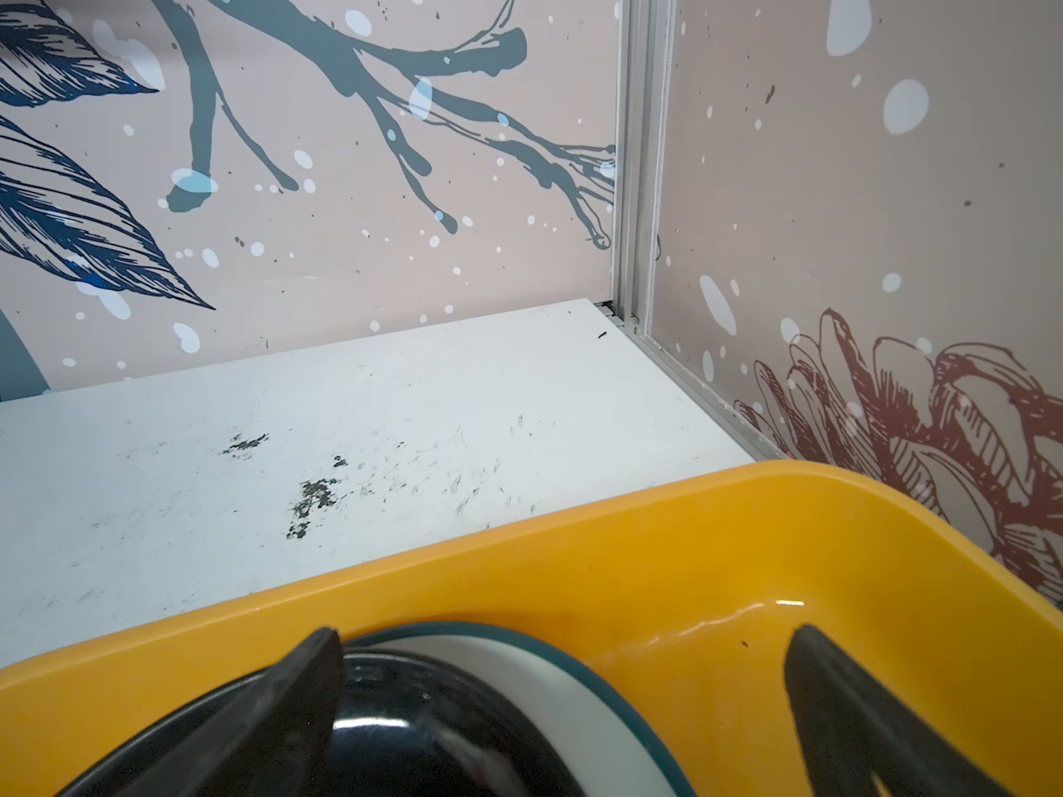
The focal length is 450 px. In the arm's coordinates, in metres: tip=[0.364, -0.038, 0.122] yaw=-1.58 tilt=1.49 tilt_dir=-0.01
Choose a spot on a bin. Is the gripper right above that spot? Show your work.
Bin: at (620, 538)
Spot straight below the gripper: (566, 767)
Gap right in the image ~ 0.023 m
Gap up in the image ~ 0.073 m
Image right, in the arm's axes = (cos(yaw), sin(yaw)) = (cos(-1.58), sin(-1.58)) = (-0.009, -1.000)
Image up, in the arm's axes = (-sin(yaw), cos(yaw)) = (1.000, -0.009)
Move = gap right * image right + gap up * image up = 0.023 * (-0.009, -1.000) + 0.073 * (1.000, -0.009) = (0.073, -0.024) m
New position = tip + move = (0.364, -0.038) + (0.073, -0.024) = (0.437, -0.062) m
Length of the move = sqrt(0.073**2 + (-0.024)**2) = 0.077 m
Lined up (within 0.02 m)? 0.077 >= 0.02, so no
